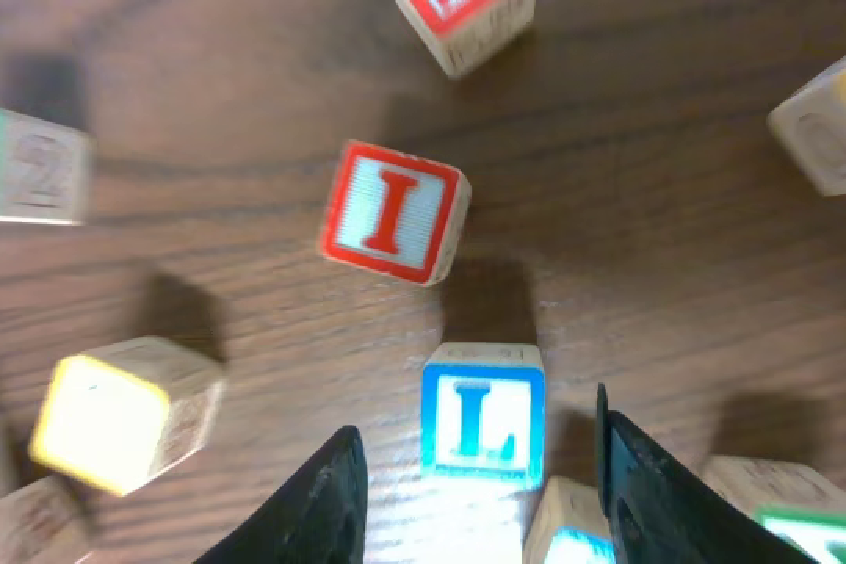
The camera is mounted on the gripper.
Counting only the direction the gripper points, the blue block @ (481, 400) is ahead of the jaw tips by 2.8 cm.
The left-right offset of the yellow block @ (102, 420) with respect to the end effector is 9.6 cm left.
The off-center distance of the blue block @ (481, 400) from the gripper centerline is 0.3 cm right.
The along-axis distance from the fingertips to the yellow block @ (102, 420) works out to 3.3 cm.
